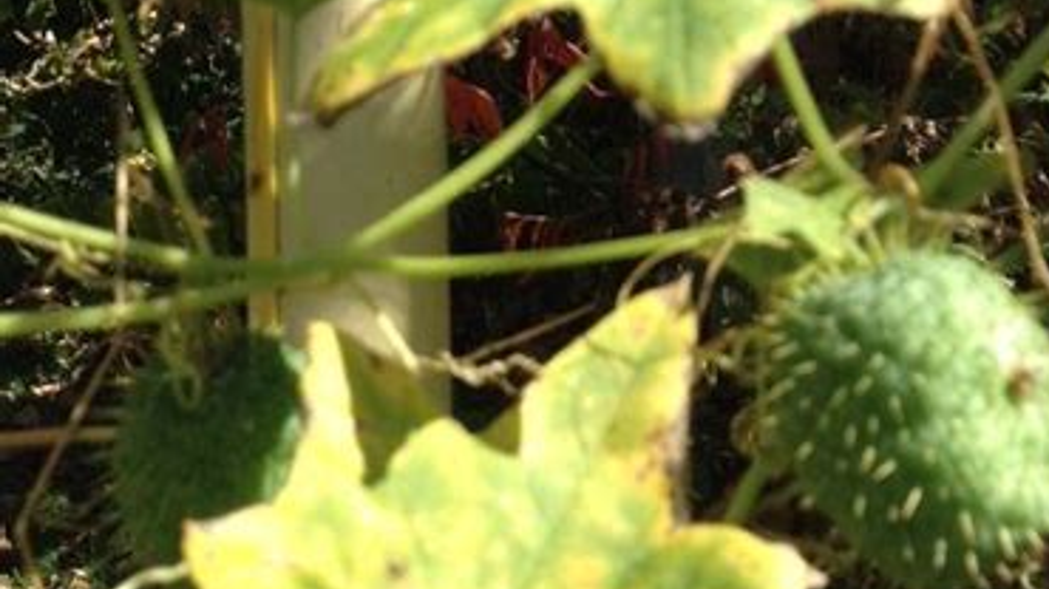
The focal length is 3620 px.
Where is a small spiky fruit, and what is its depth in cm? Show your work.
Position in the image: (922, 417)
Opposite edges: (820, 278), (1024, 547)
Span in pixels = sqrt((1024 - 820)^2 + (547 - 278)^2) = 338 px
Physical span: about 4.4 cm
Distance from the camera = focal length * physical span / span in pixels = 3620 * 4.4 / 338 = 47.1 cm
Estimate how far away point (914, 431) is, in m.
0.471
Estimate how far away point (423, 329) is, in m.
0.538
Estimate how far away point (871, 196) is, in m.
0.502
